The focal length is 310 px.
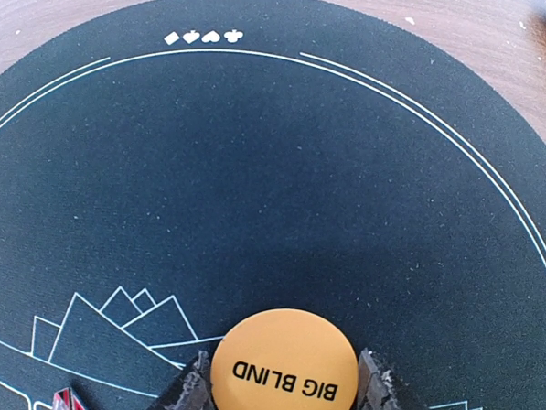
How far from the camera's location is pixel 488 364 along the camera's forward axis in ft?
0.296

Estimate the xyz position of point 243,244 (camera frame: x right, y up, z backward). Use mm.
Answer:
(-10, -14, -107)

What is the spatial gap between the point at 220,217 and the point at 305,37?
97 millimetres

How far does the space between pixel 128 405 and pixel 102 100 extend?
13.3cm

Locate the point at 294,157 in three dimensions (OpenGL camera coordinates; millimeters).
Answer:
(8, 18, -117)

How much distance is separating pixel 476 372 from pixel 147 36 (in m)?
0.219

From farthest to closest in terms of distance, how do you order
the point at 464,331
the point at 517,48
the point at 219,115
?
1. the point at 517,48
2. the point at 219,115
3. the point at 464,331

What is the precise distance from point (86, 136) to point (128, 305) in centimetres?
7.8

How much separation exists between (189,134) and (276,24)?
75 mm

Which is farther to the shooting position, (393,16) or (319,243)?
(393,16)

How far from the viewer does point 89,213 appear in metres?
0.111

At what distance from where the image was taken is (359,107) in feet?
0.405

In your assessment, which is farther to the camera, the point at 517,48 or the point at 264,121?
the point at 517,48

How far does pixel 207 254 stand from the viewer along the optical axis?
0.348 feet

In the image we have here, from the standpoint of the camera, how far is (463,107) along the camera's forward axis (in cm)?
12.4

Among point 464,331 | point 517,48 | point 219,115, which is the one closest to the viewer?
point 464,331

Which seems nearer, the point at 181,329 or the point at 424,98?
the point at 181,329

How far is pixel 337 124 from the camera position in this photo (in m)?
0.121

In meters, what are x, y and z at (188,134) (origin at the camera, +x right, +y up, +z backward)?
(-0.034, 0.028, -0.121)

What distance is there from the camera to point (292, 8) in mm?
144

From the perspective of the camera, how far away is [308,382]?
0.271 feet

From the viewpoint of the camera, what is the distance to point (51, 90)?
0.133 metres

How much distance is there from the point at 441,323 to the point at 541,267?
0.199 feet
